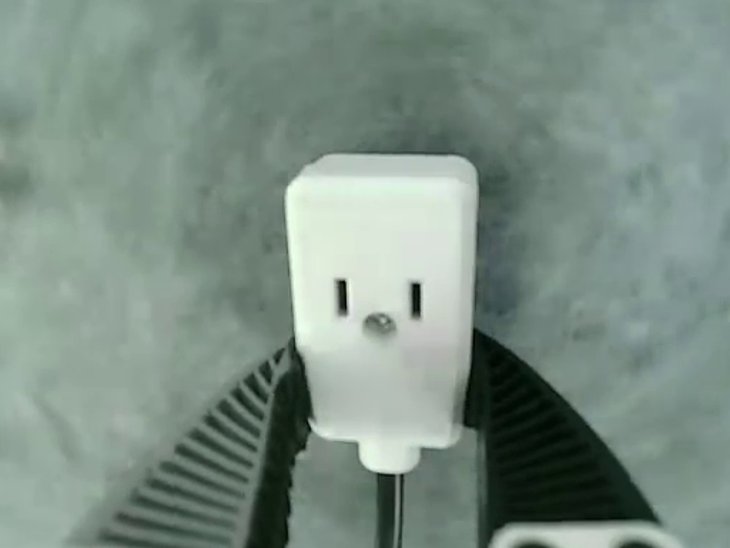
Question: Determine the physical width of the white plastic two-prong plug at (381, 224). Roughly is fine.
Answer: I'd put it at 3 cm.

Question: For this image, determine the depth of the white plastic two-prong plug at (381, 224). Roughly is fine.
Answer: Looks like 10 cm.

Question: what length is the white plastic two-prong plug at (381, 224)
Roughly is fine.
Answer: Probably 6 cm.

